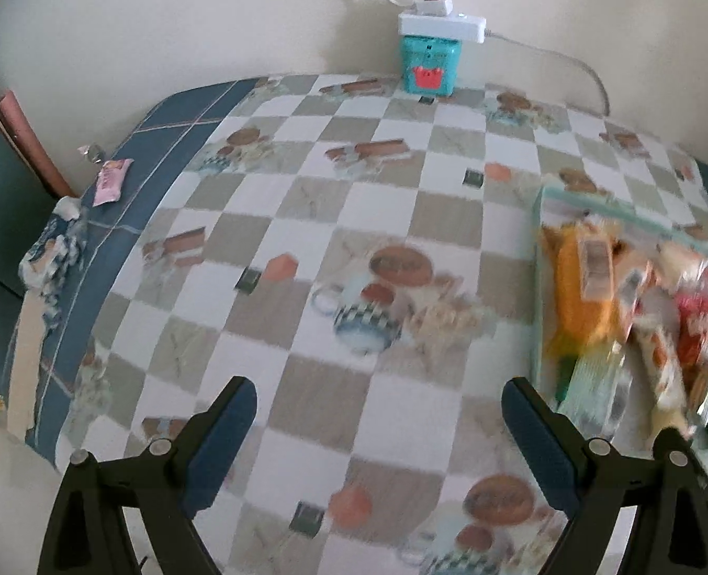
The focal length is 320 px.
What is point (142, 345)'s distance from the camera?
0.264 metres

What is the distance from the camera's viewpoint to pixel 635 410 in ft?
0.574

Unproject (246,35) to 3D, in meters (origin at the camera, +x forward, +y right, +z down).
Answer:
(0.424, -0.203, -0.451)

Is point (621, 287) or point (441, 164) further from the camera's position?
point (441, 164)

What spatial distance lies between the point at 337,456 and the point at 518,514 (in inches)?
5.47

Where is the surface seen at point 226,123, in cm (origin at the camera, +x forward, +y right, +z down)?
(42.6, -20.2, -25.4)

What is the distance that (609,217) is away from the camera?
248mm

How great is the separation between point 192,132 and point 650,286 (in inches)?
24.94

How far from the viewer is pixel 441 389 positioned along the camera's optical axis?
21.7 cm

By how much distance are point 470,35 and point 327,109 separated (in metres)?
0.224

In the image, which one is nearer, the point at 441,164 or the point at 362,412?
the point at 362,412

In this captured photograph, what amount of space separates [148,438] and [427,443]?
0.778 feet

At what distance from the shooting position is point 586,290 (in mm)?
171

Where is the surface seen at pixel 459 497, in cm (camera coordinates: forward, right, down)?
(17.8, 7.0, 14.4)

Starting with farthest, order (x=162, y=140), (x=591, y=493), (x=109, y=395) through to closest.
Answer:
(x=162, y=140), (x=109, y=395), (x=591, y=493)

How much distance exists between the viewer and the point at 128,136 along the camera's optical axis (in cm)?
49.8

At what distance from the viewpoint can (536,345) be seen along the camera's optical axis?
20.5 centimetres

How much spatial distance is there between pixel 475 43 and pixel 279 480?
1.910 ft

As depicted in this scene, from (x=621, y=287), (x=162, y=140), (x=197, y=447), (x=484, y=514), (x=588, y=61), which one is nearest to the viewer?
(x=197, y=447)

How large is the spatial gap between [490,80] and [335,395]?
0.503 metres

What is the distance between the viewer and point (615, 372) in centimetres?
16.6

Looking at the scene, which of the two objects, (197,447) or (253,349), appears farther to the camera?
(253,349)

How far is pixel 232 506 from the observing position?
18.9 centimetres
